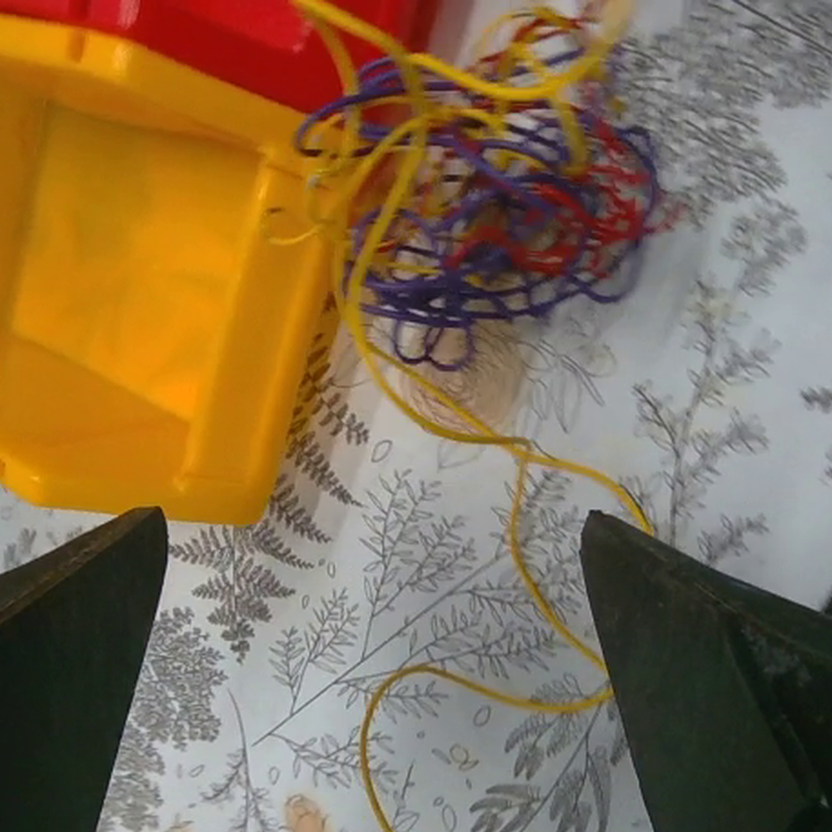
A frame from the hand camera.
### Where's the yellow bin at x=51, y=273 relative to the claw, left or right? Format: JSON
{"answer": "left"}

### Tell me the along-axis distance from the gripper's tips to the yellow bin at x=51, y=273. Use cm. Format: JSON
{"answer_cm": 15.9}

